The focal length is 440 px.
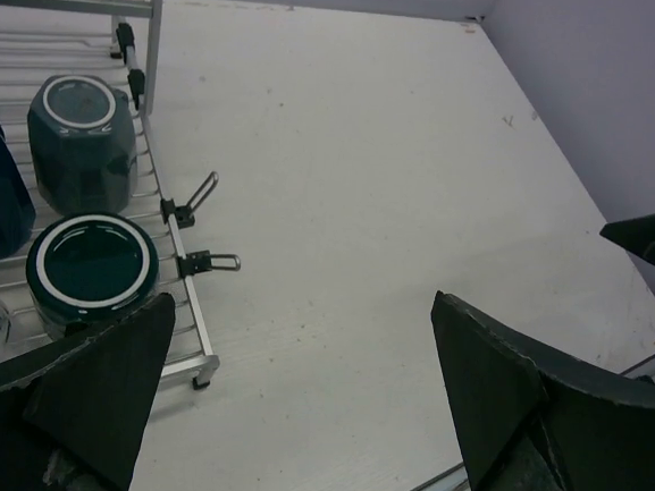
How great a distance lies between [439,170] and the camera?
670 mm

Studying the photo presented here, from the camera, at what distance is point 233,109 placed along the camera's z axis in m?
0.571

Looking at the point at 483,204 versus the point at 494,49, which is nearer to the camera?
the point at 483,204

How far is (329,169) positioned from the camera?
1.926 ft

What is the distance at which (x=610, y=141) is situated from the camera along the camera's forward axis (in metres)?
0.798

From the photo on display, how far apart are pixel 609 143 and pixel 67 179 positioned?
0.860 meters

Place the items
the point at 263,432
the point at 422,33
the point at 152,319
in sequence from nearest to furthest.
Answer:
the point at 152,319 < the point at 263,432 < the point at 422,33

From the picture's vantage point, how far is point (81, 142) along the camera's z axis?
1.017 ft

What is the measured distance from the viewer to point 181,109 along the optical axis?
54.0 centimetres

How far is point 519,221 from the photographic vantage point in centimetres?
68.8

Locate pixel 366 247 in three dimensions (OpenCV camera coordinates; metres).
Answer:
(0.048, 0.003, 0.553)

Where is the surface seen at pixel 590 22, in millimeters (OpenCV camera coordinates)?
(476, -405, 796)

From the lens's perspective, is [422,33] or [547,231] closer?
[547,231]

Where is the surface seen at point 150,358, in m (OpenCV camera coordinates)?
(-0.052, 0.033, 0.128)

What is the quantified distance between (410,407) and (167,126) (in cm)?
42.6

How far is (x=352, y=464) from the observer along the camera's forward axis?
1.411 feet

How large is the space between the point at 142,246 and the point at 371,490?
315mm

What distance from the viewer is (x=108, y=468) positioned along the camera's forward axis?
4.05 inches

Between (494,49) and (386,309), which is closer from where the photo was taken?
(386,309)

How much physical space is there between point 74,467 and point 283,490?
1.162 ft

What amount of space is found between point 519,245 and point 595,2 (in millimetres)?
487

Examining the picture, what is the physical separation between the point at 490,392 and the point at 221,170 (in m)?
0.471

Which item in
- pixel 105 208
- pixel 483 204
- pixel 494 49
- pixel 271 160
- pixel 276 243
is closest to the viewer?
pixel 105 208
